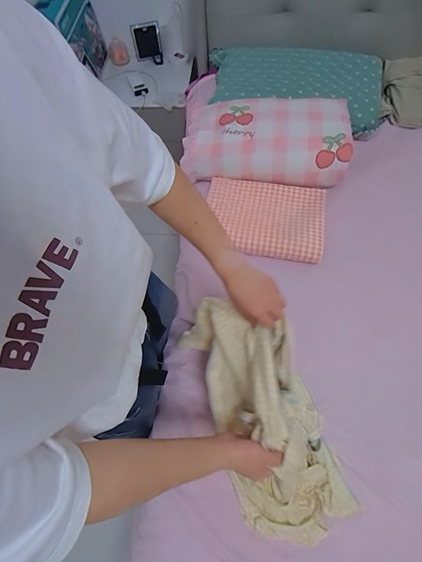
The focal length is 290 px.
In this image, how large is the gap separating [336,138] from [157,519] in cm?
104.9

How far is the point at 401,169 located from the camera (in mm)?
1082

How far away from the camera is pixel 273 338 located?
0.534 m

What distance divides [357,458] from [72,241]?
712 millimetres

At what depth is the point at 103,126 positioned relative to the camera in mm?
266

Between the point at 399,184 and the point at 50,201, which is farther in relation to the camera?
the point at 399,184

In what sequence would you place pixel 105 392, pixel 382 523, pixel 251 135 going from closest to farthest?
1. pixel 105 392
2. pixel 382 523
3. pixel 251 135

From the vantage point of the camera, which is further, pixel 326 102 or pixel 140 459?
pixel 326 102

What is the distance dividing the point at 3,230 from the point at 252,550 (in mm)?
703

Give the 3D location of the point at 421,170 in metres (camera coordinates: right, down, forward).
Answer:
(0.773, -0.405, 1.077)

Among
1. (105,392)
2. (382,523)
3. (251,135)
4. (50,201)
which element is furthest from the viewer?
(251,135)

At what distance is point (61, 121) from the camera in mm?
220

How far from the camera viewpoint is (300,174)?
34.75 inches

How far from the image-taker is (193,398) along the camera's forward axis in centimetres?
70.0

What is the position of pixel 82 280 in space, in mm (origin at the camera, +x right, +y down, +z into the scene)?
(-117, -1, 267)

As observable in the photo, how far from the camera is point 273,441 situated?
1.530 ft

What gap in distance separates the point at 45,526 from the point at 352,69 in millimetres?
1401

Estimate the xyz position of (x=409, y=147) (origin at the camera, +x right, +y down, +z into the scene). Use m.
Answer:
(0.729, -0.490, 1.076)

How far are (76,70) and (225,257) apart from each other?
0.277m

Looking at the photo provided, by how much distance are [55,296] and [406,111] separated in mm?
1335

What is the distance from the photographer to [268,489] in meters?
0.524

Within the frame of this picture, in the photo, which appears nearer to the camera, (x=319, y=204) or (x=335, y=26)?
(x=319, y=204)

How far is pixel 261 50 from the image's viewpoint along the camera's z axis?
1069 mm
